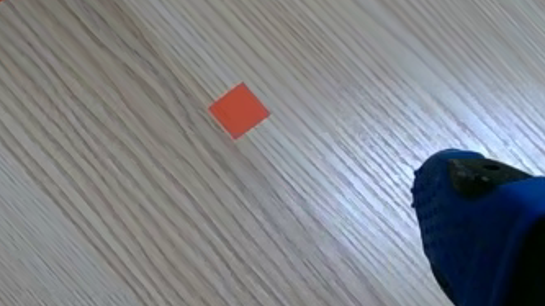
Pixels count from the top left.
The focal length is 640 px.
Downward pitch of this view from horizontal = 73 deg
